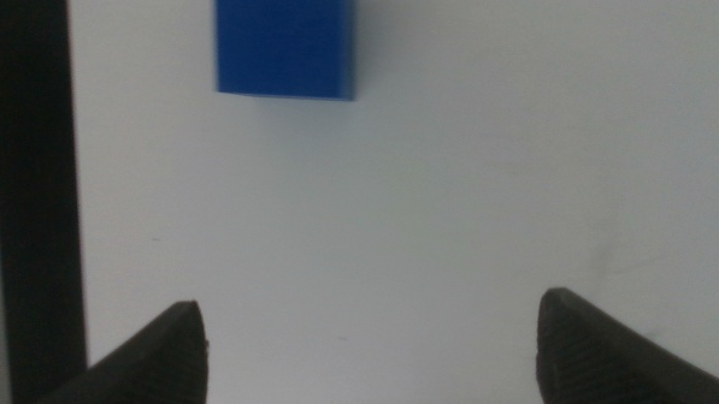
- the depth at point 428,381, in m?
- about 0.280 m
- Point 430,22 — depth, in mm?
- about 254 mm
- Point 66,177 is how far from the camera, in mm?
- about 286 mm
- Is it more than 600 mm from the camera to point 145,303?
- no
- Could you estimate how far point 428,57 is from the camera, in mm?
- about 257 mm
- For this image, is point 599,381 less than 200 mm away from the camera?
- yes
